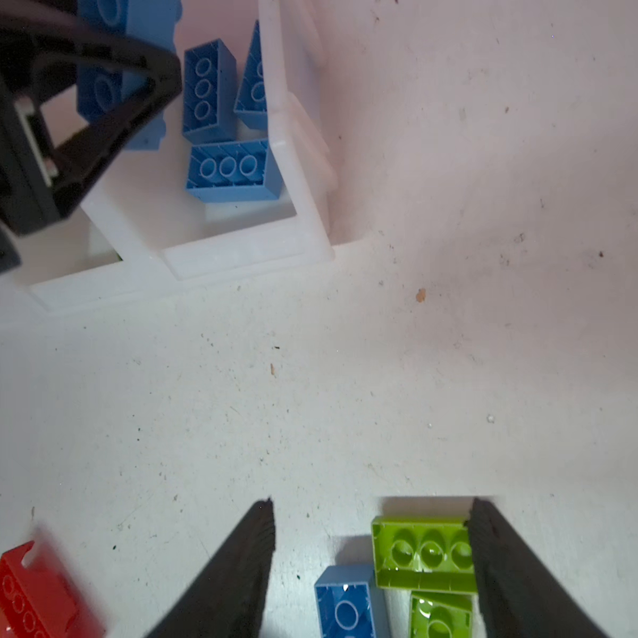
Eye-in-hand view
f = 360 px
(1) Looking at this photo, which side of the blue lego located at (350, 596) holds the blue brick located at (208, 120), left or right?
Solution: Left.
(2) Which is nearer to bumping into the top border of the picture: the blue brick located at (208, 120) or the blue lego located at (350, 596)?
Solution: The blue brick.
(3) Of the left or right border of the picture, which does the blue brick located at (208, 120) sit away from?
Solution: Right.
